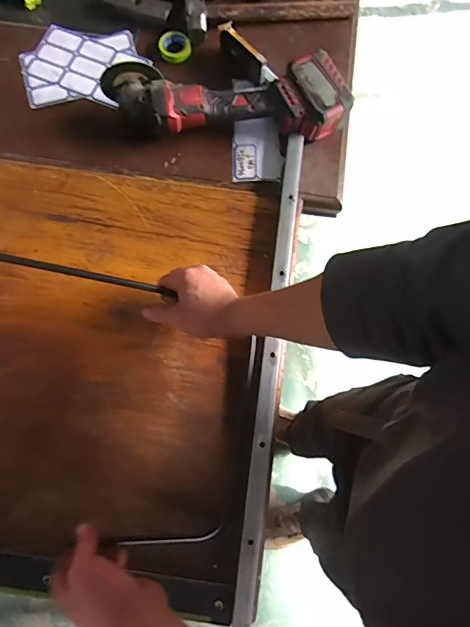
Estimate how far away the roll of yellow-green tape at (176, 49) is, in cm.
77.2
